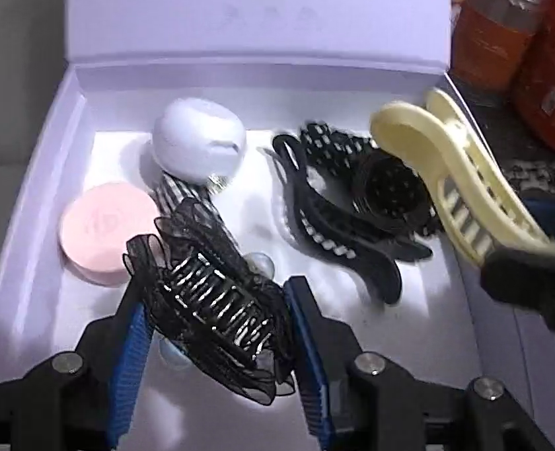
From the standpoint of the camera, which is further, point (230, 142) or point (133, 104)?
point (133, 104)

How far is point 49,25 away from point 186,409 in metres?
0.45

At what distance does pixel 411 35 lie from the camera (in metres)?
0.21

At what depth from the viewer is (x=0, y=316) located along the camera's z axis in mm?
123

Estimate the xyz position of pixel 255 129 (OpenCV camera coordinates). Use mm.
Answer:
(-13, -59, 245)

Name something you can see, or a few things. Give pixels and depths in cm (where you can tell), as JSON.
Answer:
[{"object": "white rounded case", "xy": [197, 144], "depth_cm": 18.8}, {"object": "pink round case", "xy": [100, 229], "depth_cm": 17.8}, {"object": "black dotted hair clip", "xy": [396, 190], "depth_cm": 19.4}, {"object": "black lace hair clip", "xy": [213, 298]}, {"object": "open lilac box", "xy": [34, 215], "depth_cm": 15.4}]

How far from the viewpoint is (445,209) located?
0.12 meters

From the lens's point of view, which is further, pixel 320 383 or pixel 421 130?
pixel 421 130

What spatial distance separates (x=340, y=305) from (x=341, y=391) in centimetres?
12.0

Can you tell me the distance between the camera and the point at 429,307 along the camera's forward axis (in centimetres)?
20.1

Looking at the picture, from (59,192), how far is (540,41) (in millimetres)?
347

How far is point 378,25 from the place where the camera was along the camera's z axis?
0.20 meters

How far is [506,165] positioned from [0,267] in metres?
0.31

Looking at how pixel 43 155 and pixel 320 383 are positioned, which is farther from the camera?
pixel 43 155

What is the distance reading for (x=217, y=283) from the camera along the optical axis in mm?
104

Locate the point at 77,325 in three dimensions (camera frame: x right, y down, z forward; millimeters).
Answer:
(-94, 51, 174)

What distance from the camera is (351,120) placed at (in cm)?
24.5

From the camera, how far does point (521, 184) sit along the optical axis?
25.9 centimetres
